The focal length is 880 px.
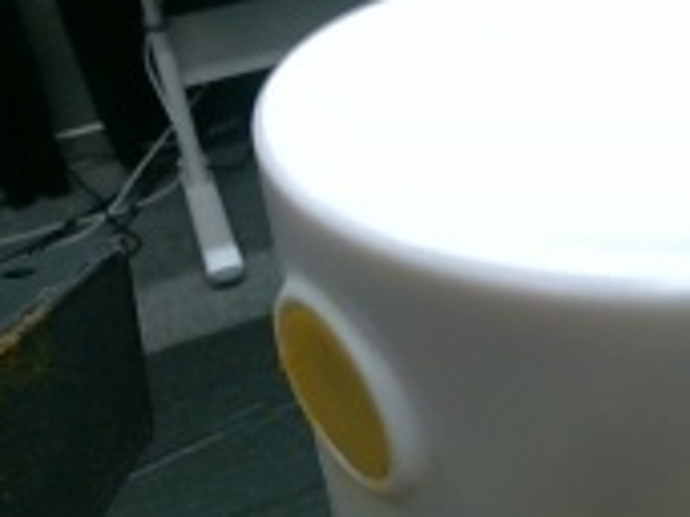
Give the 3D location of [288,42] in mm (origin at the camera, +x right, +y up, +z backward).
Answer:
(-99, 409, -1706)

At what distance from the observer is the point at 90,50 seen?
1808 millimetres

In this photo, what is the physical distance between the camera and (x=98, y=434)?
86mm

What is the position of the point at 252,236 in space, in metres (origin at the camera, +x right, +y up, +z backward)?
(-0.158, 0.040, -1.629)

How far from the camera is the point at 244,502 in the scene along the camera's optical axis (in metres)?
0.43

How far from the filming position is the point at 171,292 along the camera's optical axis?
1.54 m

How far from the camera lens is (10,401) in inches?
2.91

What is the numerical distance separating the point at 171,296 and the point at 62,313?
147.4cm

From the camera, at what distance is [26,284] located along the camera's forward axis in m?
0.08

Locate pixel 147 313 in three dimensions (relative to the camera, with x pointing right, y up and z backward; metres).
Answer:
(-0.312, -0.089, -1.501)

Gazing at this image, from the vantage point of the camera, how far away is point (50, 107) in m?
1.89

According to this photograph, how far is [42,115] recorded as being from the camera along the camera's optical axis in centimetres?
185.2

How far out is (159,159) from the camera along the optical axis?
190.0 cm
